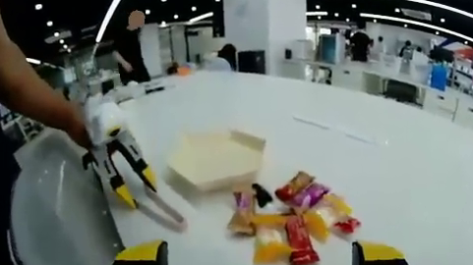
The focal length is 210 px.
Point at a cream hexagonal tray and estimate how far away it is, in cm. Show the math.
Pixel: (214, 161)
Edges: (168, 164), (261, 157)
Apparent span = √((261 - 168)² + (164 - 157)²) = 93 px
Real span ≈ 20.1 cm
Depth = focal length × real span / apparent span = 210 × 20.1 / 93 = 45.4 cm
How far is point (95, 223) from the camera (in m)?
0.29
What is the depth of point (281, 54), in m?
3.02
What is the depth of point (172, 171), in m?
0.43
